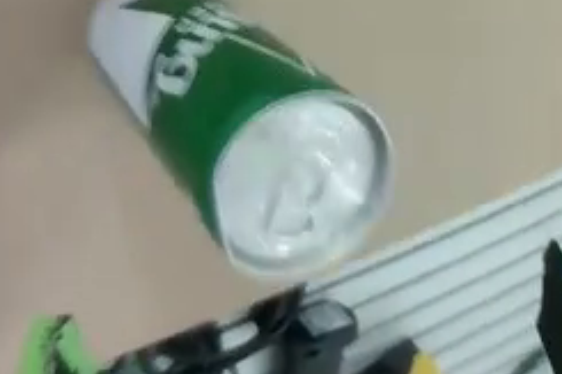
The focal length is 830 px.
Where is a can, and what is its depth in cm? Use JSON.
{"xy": [281, 159], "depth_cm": 20.1}
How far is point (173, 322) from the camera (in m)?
0.370
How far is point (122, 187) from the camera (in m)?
0.334
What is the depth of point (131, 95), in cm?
24.8
